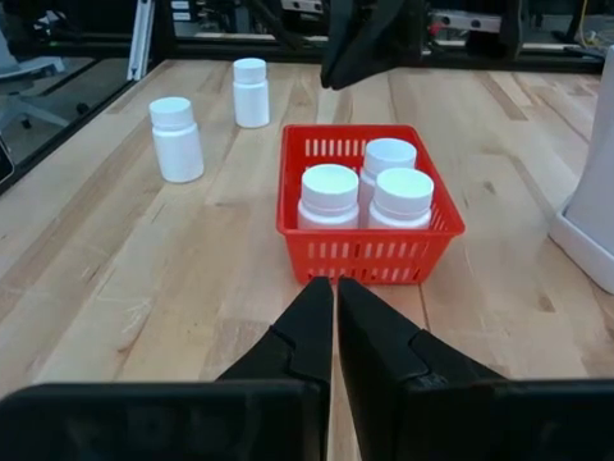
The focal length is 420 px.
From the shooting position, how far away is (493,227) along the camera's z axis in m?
0.346

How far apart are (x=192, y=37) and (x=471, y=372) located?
2.647ft

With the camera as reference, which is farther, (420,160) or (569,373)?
(420,160)

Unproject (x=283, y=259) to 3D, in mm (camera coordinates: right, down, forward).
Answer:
(-18, 21, 310)

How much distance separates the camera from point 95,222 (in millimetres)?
342

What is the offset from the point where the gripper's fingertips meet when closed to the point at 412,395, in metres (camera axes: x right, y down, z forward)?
(0.005, 0.005, -0.052)

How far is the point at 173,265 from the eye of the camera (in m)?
0.303

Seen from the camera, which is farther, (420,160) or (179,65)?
(179,65)

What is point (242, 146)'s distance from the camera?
454mm

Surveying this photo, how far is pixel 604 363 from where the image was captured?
0.794ft

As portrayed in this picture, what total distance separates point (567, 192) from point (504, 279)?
15.5 centimetres

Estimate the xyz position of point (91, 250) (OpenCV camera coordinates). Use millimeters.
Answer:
(-164, 15, 314)

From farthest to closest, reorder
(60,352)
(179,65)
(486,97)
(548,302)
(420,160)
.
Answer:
(179,65) > (486,97) > (420,160) > (548,302) > (60,352)

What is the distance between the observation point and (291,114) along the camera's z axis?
52.8 cm

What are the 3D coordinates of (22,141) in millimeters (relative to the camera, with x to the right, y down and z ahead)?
(-1551, -485, 2231)

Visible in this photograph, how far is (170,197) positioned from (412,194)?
222 millimetres

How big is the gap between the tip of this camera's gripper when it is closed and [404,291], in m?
0.187

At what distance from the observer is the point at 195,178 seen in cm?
39.9

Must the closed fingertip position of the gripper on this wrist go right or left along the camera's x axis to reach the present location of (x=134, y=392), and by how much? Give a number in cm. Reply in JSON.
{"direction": "left", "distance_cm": 2.3}

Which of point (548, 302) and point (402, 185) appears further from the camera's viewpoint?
point (548, 302)

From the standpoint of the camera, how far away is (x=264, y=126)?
49.7 centimetres

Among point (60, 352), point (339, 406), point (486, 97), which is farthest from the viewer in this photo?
point (486, 97)

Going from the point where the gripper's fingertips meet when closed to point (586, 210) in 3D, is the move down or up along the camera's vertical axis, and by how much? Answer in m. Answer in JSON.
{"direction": "up", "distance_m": 0.032}

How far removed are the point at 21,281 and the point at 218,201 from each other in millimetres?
159

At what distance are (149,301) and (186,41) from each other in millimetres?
594

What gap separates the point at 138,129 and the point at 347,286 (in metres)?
0.456

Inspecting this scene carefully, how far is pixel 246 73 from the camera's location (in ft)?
1.501
